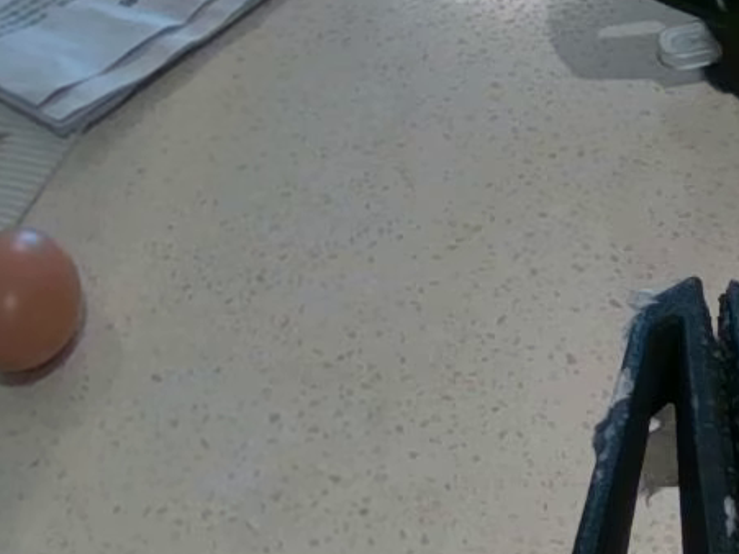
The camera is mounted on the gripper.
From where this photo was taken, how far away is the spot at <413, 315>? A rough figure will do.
43cm

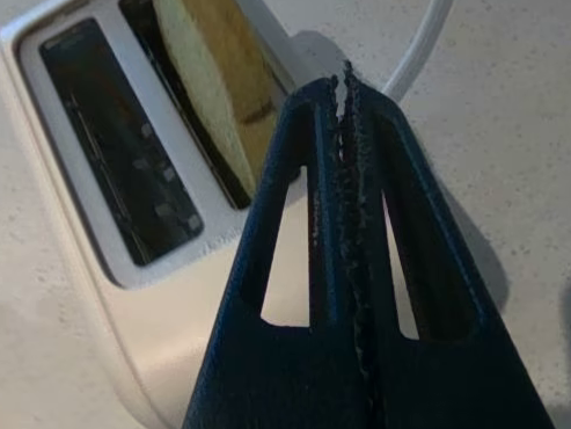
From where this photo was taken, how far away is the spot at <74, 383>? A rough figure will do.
44cm

